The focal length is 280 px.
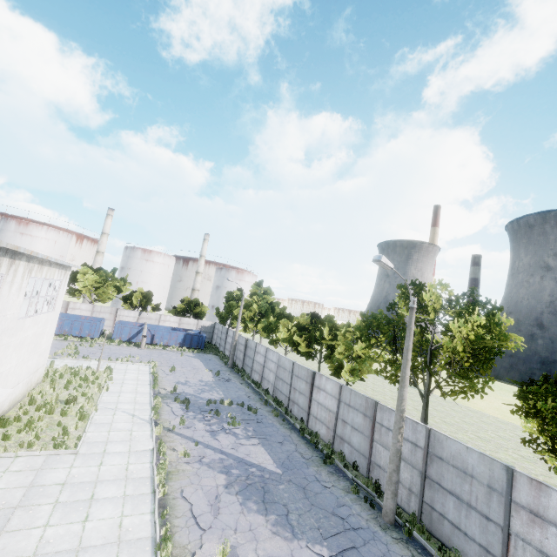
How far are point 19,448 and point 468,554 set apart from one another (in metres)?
17.3

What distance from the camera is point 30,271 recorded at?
12977mm

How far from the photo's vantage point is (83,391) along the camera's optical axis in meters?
18.5

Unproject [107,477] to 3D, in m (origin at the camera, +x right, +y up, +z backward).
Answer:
(-6.61, -7.68, -10.76)

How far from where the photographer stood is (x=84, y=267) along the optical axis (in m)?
42.5

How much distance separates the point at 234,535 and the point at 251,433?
7.50 meters

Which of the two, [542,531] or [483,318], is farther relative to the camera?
[483,318]

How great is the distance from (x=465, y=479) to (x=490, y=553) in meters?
1.95

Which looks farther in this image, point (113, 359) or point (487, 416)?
point (487, 416)

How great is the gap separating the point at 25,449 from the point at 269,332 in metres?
23.3

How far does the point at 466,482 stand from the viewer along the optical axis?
32.9 ft

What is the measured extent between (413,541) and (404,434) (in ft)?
11.7

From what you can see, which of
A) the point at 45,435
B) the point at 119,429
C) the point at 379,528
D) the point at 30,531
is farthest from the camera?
the point at 119,429

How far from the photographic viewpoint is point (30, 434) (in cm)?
1263

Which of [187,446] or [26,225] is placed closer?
[187,446]

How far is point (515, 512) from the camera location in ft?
28.5

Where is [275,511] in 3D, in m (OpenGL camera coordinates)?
(-0.12, -8.79, -10.52)

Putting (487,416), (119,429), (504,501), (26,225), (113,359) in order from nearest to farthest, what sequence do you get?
(504,501) → (119,429) → (113,359) → (487,416) → (26,225)

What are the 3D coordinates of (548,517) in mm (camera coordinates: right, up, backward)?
(7785, -6883, -8023)

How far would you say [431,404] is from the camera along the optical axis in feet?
105

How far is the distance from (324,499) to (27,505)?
1050 cm

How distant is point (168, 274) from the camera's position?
247 feet

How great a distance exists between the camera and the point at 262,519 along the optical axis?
1001 centimetres
